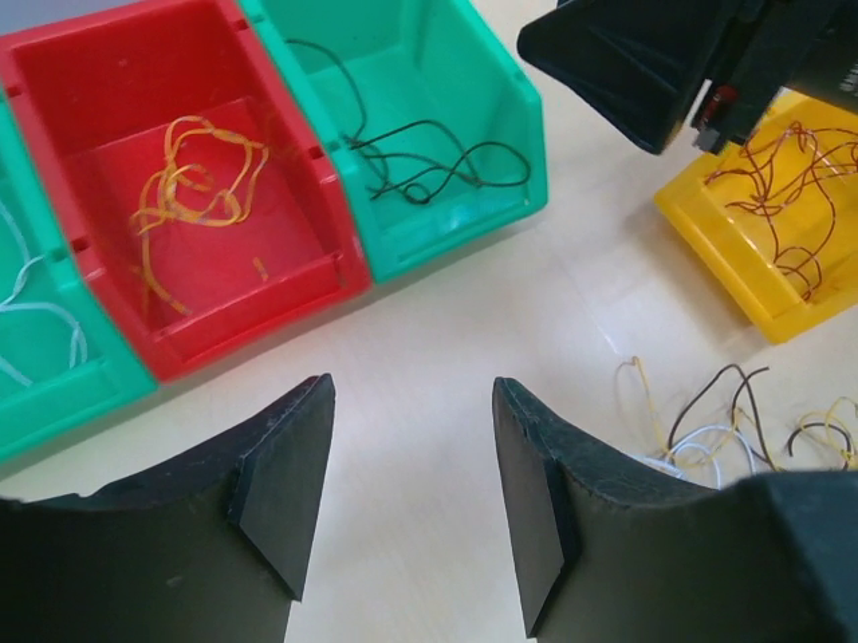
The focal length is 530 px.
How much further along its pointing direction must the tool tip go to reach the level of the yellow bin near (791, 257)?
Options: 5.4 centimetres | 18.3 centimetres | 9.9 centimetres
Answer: 18.3 centimetres
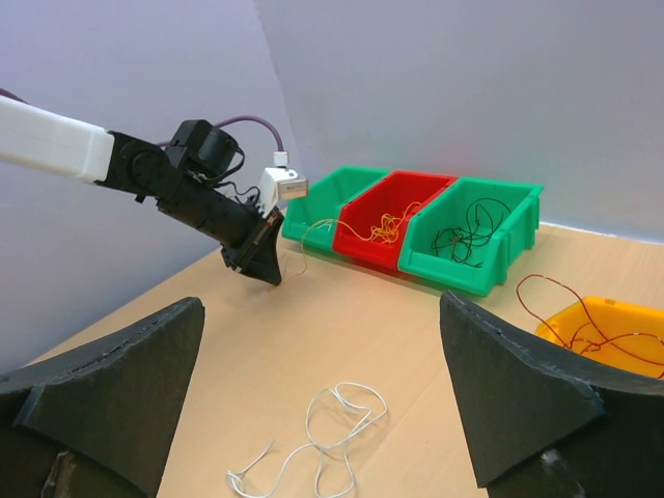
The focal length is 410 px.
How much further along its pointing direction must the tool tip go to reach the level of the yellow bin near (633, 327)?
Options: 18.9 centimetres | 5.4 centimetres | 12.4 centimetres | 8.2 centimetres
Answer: 8.2 centimetres
